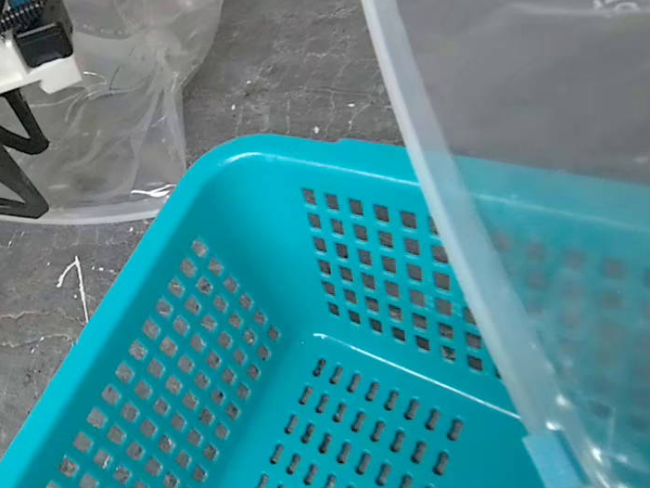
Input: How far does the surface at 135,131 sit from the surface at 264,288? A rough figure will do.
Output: 22 cm
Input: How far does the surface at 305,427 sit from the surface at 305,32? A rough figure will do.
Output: 28 cm
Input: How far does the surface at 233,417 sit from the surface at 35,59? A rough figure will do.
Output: 22 cm
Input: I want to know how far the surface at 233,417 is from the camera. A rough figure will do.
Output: 32 cm
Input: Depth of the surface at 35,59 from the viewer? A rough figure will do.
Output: 34 cm
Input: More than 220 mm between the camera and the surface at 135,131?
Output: yes
